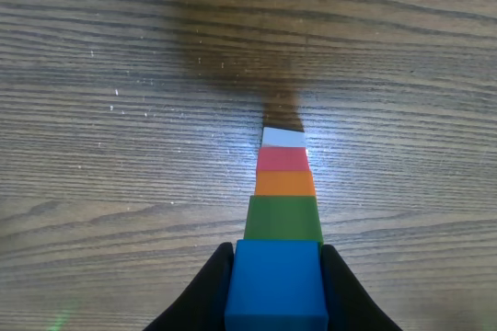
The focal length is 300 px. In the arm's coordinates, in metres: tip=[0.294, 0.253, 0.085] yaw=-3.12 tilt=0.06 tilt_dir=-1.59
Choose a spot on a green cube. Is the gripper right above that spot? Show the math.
Green cube: at (283, 216)
Going straight down, the gripper lands at: (277, 148)
Error right in the image: about 0.002 m
Error up in the image: about 0.007 m (measured parallel to the ground, though from here the point appears below the landing spot)
Image right, in the arm's axes = (cos(yaw), sin(yaw)) = (cos(-3.12), sin(-3.12)) = (-1.000, -0.022)
Image up, in the arm's axes = (-sin(yaw), cos(yaw)) = (0.022, -1.000)
Move = error right * image right + error up * image up = 0.002 * (-1.000, -0.022) + 0.007 * (0.022, -1.000) = (-0.002, -0.007) m
Target = tip + move = (0.294, 0.253) + (-0.002, -0.007) = (0.292, 0.246) m
Distance to move = sqrt((-0.002)^2 + (-0.007)^2) = 0.007 m
Lined up (within 0.02 m)? 0.007 < 0.02, so yes
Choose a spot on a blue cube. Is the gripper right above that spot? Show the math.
Blue cube: at (277, 297)
Going straight down, the gripper lands at: (277, 148)
Error right in the image: about 0.001 m
Error up in the image: about 0.009 m (measured parallel to the ground, though from here the point appears below the landing spot)
Image right, in the arm's axes = (cos(yaw), sin(yaw)) = (cos(-3.12), sin(-3.12)) = (-1.000, -0.022)
Image up, in the arm's axes = (-sin(yaw), cos(yaw)) = (0.022, -1.000)
Move = error right * image right + error up * image up = 0.001 * (-1.000, -0.022) + 0.009 * (0.022, -1.000) = (-0.001, -0.009) m
Target = tip + move = (0.294, 0.253) + (-0.001, -0.009) = (0.293, 0.244) m
Distance to move = sqrt((-0.001)^2 + (-0.009)^2) = 0.009 m
Lined up (within 0.02 m)? 0.009 < 0.02, so yes
